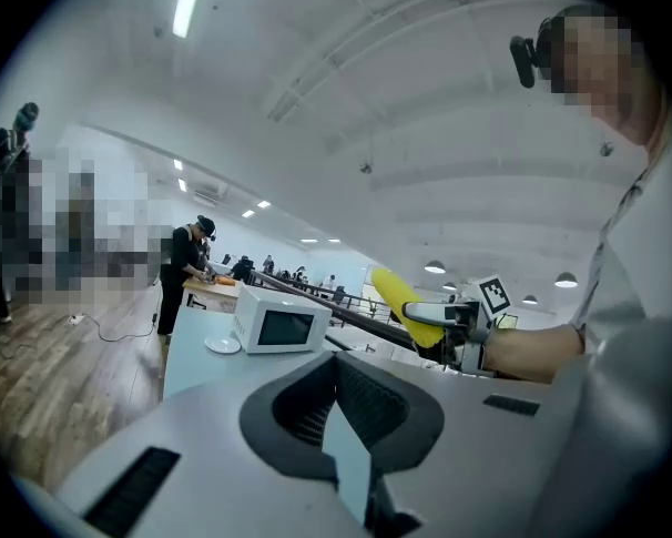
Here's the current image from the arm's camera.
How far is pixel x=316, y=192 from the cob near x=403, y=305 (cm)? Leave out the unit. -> 312.5
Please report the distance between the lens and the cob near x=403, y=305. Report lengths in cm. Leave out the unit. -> 22.1
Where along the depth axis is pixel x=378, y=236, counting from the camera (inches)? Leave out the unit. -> 176.7
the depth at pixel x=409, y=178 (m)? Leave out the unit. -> 3.036
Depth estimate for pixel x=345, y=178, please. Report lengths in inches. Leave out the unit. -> 129.9
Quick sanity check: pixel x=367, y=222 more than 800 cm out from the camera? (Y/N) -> N
